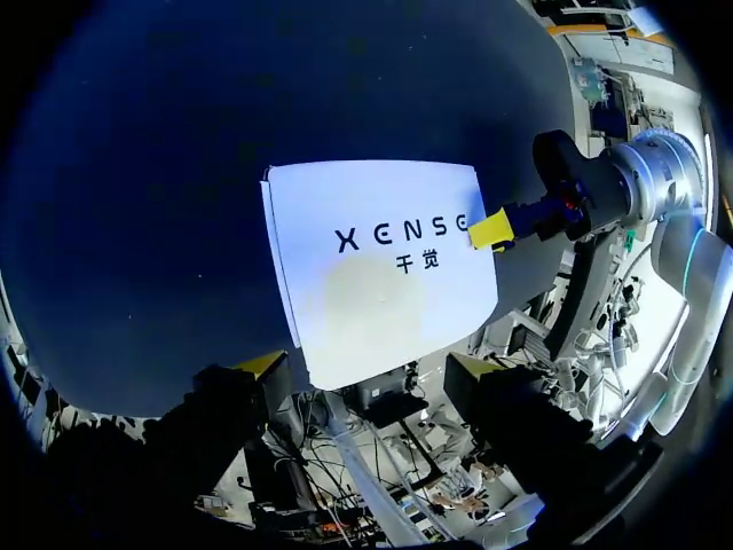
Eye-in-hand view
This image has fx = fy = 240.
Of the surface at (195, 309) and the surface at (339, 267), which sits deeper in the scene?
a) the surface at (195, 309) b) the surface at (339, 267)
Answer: a) the surface at (195, 309)
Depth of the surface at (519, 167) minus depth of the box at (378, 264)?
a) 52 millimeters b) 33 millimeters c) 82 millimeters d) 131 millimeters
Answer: d) 131 millimeters
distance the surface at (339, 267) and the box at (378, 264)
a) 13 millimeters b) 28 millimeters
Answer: b) 28 millimeters
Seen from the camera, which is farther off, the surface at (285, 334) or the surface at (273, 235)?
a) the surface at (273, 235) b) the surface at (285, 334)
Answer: b) the surface at (285, 334)
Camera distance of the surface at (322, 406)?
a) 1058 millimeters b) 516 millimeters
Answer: a) 1058 millimeters
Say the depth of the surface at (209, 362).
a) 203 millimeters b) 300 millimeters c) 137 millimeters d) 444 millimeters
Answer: a) 203 millimeters
